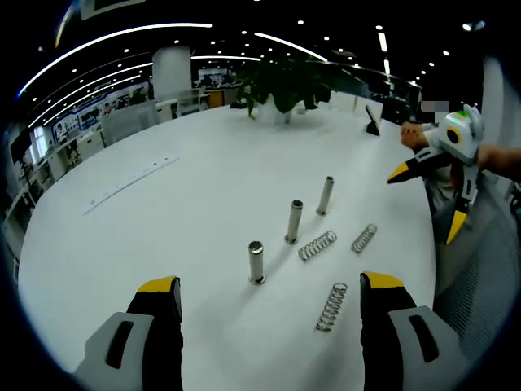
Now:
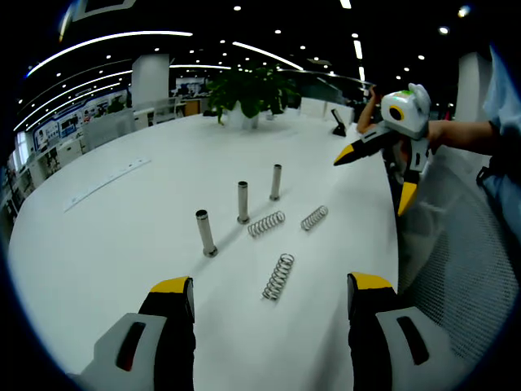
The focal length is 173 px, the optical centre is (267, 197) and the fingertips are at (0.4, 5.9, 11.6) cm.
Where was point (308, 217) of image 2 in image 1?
[358, 238]
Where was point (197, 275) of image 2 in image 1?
[245, 304]
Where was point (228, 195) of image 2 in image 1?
[265, 204]
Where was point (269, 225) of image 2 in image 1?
[321, 247]
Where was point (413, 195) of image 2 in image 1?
[461, 225]
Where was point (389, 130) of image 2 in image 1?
[443, 151]
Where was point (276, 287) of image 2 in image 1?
[329, 318]
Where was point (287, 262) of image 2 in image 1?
[341, 292]
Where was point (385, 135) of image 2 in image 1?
[438, 156]
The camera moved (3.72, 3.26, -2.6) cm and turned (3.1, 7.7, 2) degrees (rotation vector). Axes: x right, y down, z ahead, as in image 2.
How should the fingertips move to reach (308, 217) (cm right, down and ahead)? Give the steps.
Match in image 1: (358, 238)
Lens distortion: too large to triangulate
Depth ≈ 23.6 cm
Right of the camera ≈ 5.6 cm
Down from the camera ≈ 2.9 cm
Offset = (right, down, depth) - fingertips = (5.6, 2.9, 23.6) - (0.4, 5.9, 11.6) = (5.2, -3.0, 12.0) cm
Between the fingers? no
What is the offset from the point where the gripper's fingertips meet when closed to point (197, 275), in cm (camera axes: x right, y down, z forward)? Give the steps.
Match in image 1: (245, 304)
Lens distortion: too large to triangulate
Depth ≈ 16.0 cm
Right of the camera ≈ -7.5 cm
Down from the camera ≈ 8.4 cm
Offset = (right, down, depth) - fingertips = (-7.5, 8.4, 16.0) - (0.4, 5.9, 11.6) = (-7.9, 2.5, 4.4) cm
Between the fingers? no
